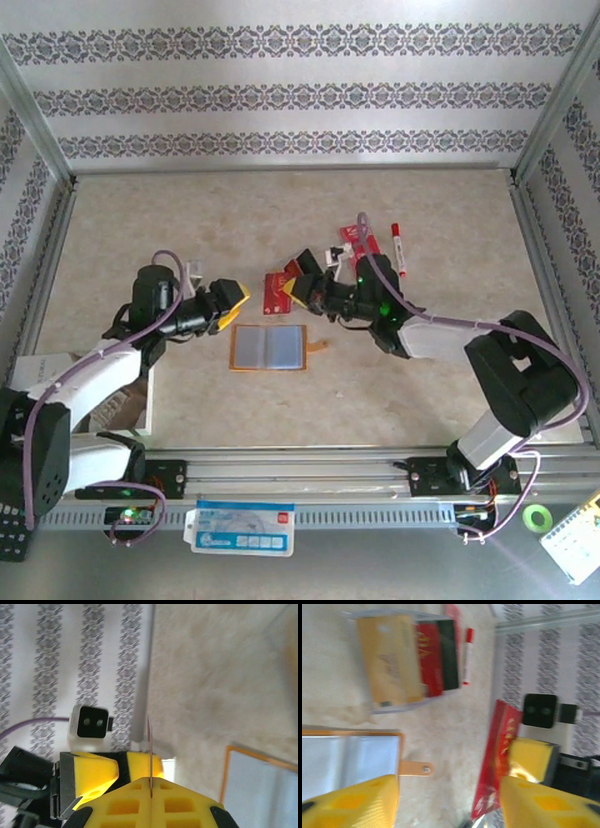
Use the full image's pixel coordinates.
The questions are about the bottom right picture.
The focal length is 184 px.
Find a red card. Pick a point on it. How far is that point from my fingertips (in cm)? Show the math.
Where the fingertips would meet: at (449, 784), depth ≈ 9.4 cm
Red card: at (498, 753), depth ≈ 13.6 cm
Ahead = object depth − fingertip depth = 13.6 − 9.4 = 4.2 cm
Right of the fingertips ≈ 3.7 cm
Down from the fingertips ≈ -0.8 cm
Straight-line distance = √(ahead² + right² + down²) = √(4.2² + 3.7² + (-0.8)²) = 5.7 cm
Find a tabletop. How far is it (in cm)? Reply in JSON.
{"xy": [442, 725], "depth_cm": 37.8}
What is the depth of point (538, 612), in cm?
69.3
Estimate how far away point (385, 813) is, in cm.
7.6
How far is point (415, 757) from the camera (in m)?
0.300
